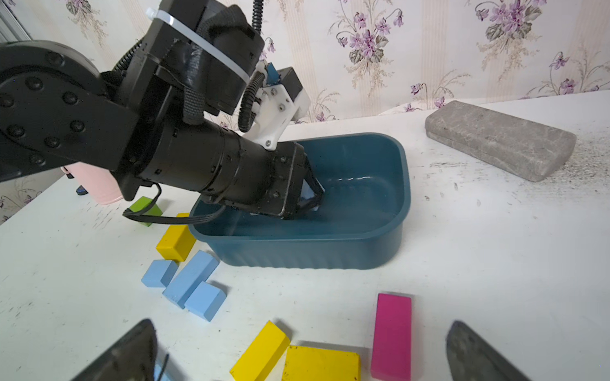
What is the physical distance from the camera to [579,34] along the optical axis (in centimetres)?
41.9

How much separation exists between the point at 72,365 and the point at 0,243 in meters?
0.39

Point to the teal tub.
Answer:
(397, 196)

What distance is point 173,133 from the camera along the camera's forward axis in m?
0.19

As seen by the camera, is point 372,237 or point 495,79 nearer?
point 372,237

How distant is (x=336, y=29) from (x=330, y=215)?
0.33 meters

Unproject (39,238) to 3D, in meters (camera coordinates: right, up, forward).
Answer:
(-0.473, -0.079, 0.491)

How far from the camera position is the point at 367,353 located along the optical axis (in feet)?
0.78

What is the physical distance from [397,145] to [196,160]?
0.745 ft

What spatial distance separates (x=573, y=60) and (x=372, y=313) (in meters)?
0.52

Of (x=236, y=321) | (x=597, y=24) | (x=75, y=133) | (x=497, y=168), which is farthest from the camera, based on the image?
(x=597, y=24)

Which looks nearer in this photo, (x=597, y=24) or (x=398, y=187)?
(x=398, y=187)

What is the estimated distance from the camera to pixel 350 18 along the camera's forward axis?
473mm

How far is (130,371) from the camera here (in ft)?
0.27

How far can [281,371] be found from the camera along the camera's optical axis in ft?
0.80

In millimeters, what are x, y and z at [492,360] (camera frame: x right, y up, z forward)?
(50, -43, 76)

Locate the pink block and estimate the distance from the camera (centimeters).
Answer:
(392, 340), 22.8 centimeters

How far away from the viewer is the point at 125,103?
0.17 meters

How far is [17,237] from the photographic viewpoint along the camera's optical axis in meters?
0.51
